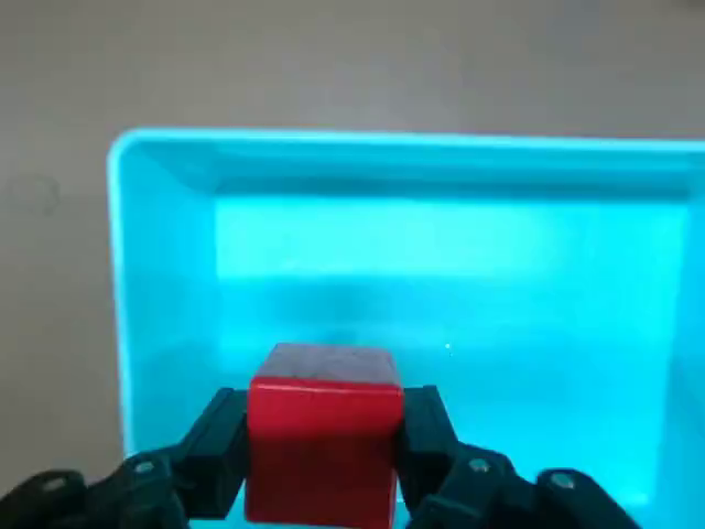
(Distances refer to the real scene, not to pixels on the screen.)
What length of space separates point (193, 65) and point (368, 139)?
15.4cm

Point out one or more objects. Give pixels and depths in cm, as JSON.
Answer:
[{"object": "red block", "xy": [324, 424], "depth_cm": 12.0}, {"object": "cyan box", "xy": [165, 287], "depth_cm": 20.9}]

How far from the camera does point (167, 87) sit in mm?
255

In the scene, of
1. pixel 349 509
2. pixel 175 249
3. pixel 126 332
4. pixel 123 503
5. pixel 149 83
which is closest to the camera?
pixel 123 503

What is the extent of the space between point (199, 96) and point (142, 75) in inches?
1.42

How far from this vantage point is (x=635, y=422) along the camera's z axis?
0.29 metres

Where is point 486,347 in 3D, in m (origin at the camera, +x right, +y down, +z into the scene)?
(0.086, 0.052, 0.280)

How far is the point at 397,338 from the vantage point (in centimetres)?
27.8

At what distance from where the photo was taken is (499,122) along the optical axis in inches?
10.32

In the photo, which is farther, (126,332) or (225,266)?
(225,266)

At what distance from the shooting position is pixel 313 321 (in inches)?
10.83

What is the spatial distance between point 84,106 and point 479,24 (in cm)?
24.4

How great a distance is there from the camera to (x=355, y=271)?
0.27 m

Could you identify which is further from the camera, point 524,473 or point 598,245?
point 524,473

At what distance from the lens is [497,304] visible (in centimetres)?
27.6

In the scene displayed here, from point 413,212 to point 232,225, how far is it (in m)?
0.11

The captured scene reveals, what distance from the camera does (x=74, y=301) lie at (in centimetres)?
27.1

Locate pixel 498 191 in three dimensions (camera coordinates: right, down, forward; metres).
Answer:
(0.089, -0.049, 0.266)
